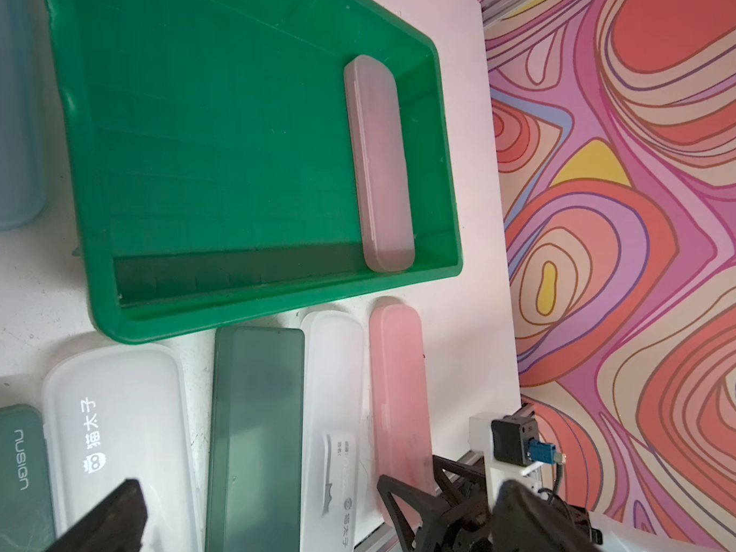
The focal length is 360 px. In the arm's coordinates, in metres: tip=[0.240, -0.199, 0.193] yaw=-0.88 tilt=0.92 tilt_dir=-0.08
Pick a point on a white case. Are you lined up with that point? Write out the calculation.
White case: pixel (113, 392)
Spot straight below the gripper: (131, 419)
Gap right in the image ~ -0.011 m
Gap up in the image ~ 0.015 m
Image right, in the arm's axes = (cos(yaw), sin(yaw)) = (cos(-0.88), sin(-0.88)) = (0.637, -0.771)
Image up, in the arm's axes = (-sin(yaw), cos(yaw)) = (0.771, 0.637)
Move = gap right * image right + gap up * image up = -0.011 * (0.637, -0.771) + 0.015 * (0.771, 0.637) = (0.005, 0.018) m
Goal = tip + move = (0.240, -0.199) + (0.005, 0.018) = (0.245, -0.181) m
Length of the move = sqrt(0.005**2 + 0.018**2) = 0.019 m
Lined up (within 0.02 m)? 0.019 < 0.02, so yes
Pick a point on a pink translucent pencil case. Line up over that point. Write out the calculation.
Pink translucent pencil case: pixel (375, 119)
Spot straight below the gripper: (131, 419)
Gap right in the image ~ 0.219 m
Gap up in the image ~ 0.265 m
Image right, in the arm's axes = (cos(yaw), sin(yaw)) = (cos(-0.88), sin(-0.88)) = (0.637, -0.771)
Image up, in the arm's axes = (-sin(yaw), cos(yaw)) = (0.771, 0.637)
Move = gap right * image right + gap up * image up = 0.219 * (0.637, -0.771) + 0.265 * (0.771, 0.637) = (0.344, 0.000) m
Goal = tip + move = (0.240, -0.199) + (0.344, 0.000) = (0.584, -0.199) m
Length of the move = sqrt(0.344**2 + 0.000**2) = 0.344 m
Already lined up (within 0.02 m)? 0.344 >= 0.02, so no
